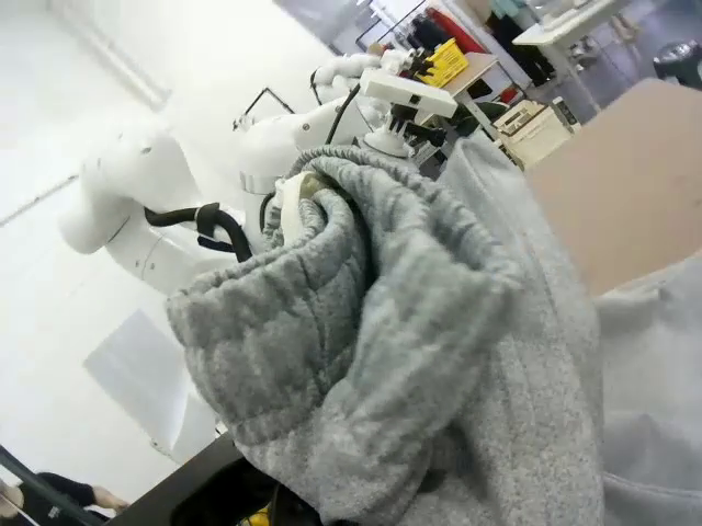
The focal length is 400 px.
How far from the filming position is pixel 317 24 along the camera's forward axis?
158.67 inches

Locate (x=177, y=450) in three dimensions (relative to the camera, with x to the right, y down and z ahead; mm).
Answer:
(-345, 349, 681)

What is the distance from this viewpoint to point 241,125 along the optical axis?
2.422m

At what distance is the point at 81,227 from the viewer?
22.46 inches

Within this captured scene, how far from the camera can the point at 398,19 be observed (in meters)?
3.630

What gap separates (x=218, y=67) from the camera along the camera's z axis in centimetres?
329.7

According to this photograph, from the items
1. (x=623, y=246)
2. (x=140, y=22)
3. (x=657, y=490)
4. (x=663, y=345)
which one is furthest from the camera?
(x=140, y=22)

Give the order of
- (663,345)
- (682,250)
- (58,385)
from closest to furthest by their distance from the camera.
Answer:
(663,345) < (682,250) < (58,385)

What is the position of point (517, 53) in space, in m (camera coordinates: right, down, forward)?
(1.693, -2.263, 3.390)

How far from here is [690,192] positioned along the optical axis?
325mm

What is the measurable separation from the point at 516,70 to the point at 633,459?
14.228 ft

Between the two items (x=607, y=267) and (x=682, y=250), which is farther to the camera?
(x=607, y=267)

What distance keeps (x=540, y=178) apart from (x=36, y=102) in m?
4.028

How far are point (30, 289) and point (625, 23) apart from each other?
17.710 feet

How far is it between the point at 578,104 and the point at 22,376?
14.595 ft

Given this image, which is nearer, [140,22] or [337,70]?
[337,70]

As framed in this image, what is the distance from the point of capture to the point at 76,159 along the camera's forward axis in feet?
9.263

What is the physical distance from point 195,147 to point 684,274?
3988mm

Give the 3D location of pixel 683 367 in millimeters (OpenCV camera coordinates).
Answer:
(266, 75, 232)

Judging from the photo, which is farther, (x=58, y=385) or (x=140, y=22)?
(x=140, y=22)

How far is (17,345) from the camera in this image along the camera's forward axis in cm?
193.5

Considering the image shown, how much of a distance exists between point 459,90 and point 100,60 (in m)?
3.565

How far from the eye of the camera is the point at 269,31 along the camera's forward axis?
3.256 metres
